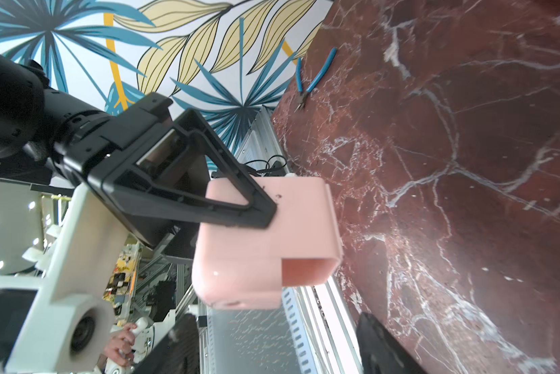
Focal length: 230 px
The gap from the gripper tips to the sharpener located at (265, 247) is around 1.3 in.
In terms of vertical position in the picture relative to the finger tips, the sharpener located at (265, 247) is further up.
